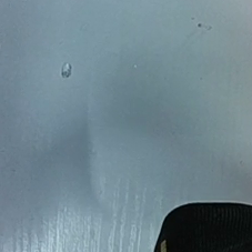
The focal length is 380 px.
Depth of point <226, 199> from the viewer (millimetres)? 171 mm.
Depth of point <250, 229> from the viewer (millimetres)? 103 mm.
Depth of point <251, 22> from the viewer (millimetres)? 167 mm.
